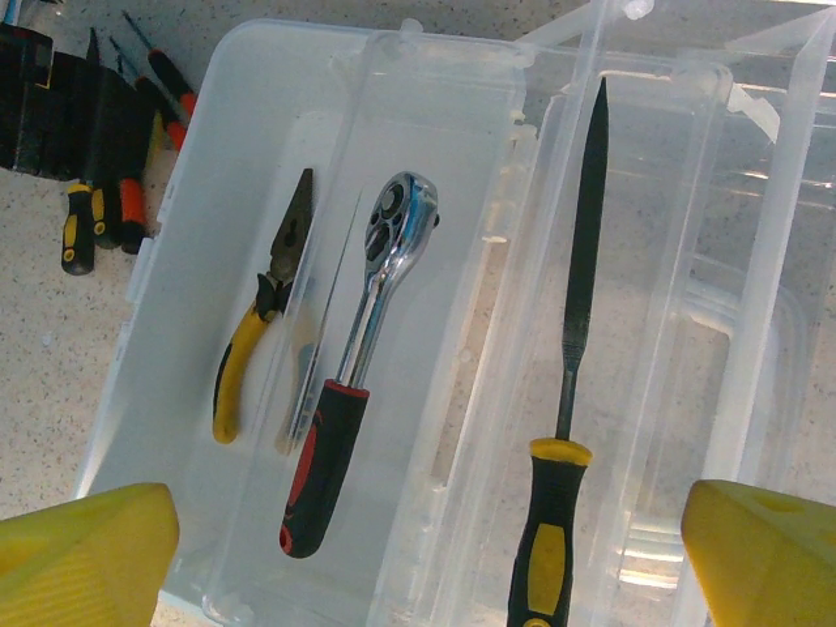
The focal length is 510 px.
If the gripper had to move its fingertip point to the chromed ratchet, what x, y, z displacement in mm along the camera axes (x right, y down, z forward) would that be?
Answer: (-16, -46, 100)
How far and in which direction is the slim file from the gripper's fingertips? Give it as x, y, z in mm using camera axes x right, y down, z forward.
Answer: (48, -60, 61)
